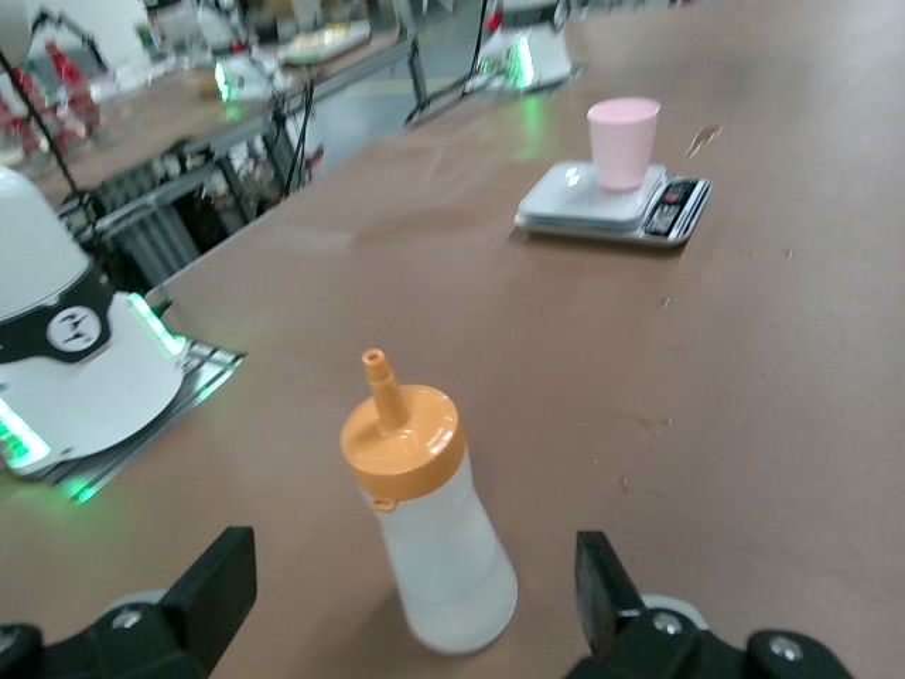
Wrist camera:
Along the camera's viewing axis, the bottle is ten inches out.
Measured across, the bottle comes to two inches.
